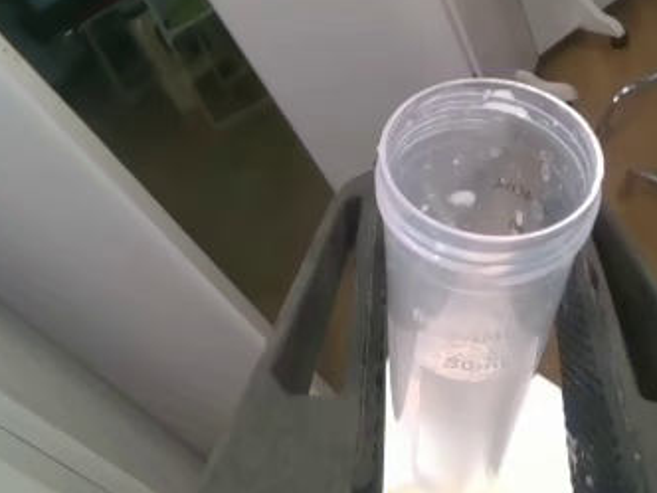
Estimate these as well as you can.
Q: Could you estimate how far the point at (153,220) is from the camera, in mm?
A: 879 millimetres
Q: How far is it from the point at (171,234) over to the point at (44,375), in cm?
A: 25.6 centimetres
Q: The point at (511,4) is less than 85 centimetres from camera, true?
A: No
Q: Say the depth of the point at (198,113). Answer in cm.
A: 277.3 centimetres
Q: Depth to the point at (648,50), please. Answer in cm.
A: 156.1 centimetres
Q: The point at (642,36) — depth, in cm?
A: 161.8 centimetres
